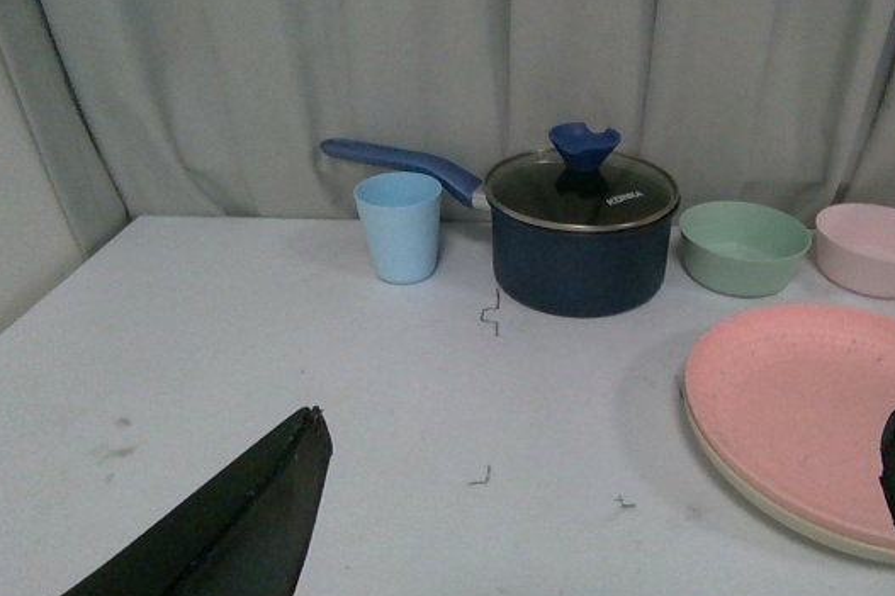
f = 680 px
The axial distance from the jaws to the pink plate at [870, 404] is 11.2 in.
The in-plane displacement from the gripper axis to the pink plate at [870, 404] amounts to 9.1 in right and 9.7 in down.
